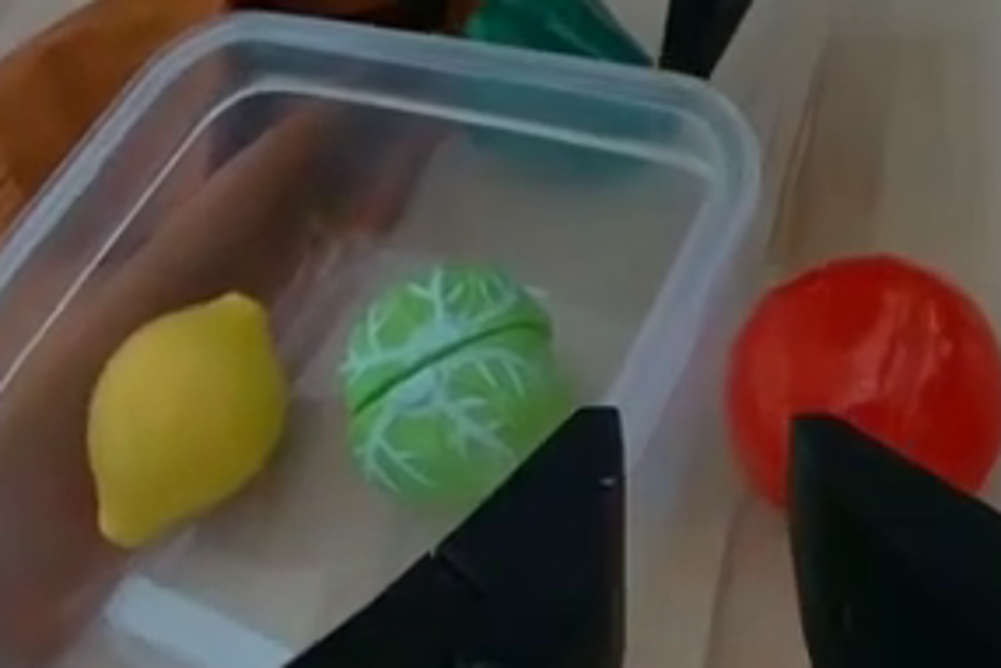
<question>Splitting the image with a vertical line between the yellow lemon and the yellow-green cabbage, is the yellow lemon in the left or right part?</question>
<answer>left</answer>
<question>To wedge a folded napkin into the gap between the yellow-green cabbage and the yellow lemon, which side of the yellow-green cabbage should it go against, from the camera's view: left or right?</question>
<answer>left</answer>
